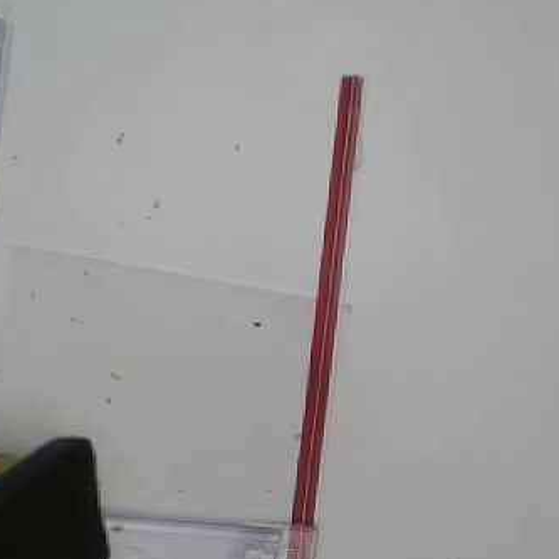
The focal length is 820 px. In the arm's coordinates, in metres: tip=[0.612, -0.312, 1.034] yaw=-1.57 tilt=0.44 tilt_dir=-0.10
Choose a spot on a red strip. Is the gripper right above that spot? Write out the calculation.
Red strip: at (318, 393)
Spot straight below the gripper: (349, 380)
Error right in the picture ≈ -0.015 m
Error up in the picture ≈ -0.006 m
Picture right, in the arm's axes = (cos(yaw), sin(yaw)) = (cos(-1.57), sin(-1.57)) = (0.001, -1.000)
Picture up, in the arm's axes = (-sin(yaw), cos(yaw)) = (1.000, 0.001)
Move = error right · picture right + error up · picture up = -0.015 · (0.001, -1.000) + (-0.006) · (1.000, 0.001) = (-0.006, 0.015) m
New position = tip + move = (0.612, -0.312) + (-0.006, 0.015) = (0.606, -0.297) m
Length of the move = √((-0.006)² + 0.015²) = 0.016 m
Lined up (within 0.02 m)? 0.016 < 0.02, so yes
